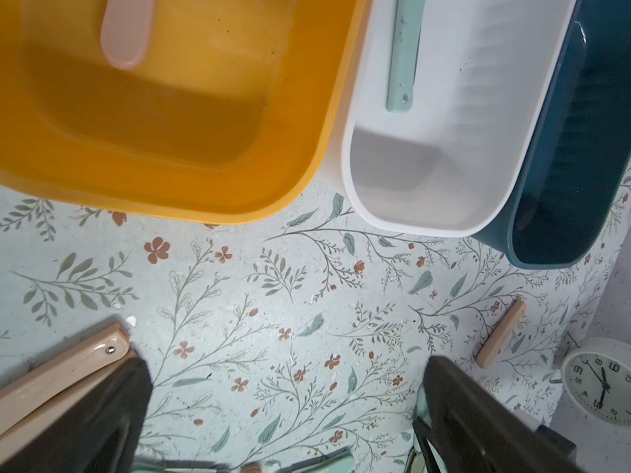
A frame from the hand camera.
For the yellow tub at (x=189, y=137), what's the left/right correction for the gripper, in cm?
6.6 left
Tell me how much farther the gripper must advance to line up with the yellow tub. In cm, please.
12.4
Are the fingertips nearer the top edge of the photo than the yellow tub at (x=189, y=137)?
no
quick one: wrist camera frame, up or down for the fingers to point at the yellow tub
up
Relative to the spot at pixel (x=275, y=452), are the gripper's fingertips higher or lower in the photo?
higher
